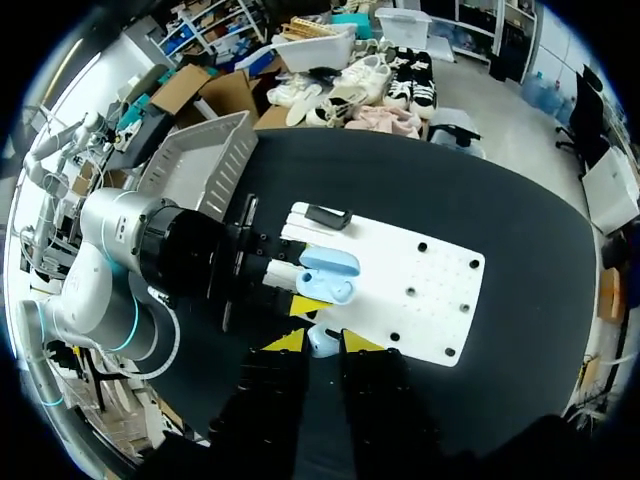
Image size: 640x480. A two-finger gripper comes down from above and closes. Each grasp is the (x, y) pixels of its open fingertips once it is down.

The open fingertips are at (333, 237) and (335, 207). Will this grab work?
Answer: Yes

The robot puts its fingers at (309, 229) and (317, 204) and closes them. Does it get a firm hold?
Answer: Yes

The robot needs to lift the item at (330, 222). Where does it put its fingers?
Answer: [[326, 235], [335, 208]]

